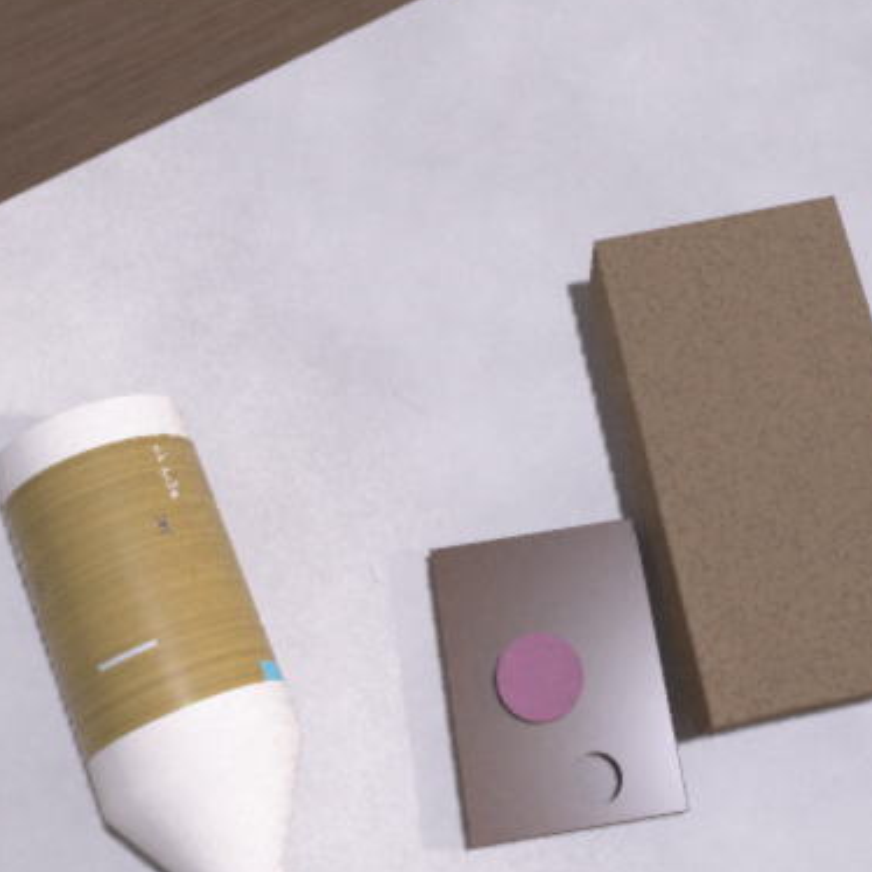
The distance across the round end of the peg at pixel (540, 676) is 2.9 centimeters.
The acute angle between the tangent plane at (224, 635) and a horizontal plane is 46 degrees.
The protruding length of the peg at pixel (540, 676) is 0.6 centimeters.
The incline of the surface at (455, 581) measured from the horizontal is 0 degrees.
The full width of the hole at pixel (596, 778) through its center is 1.7 centimeters.
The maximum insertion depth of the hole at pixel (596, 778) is 0.9 centimeters.
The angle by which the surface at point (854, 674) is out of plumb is 90 degrees.
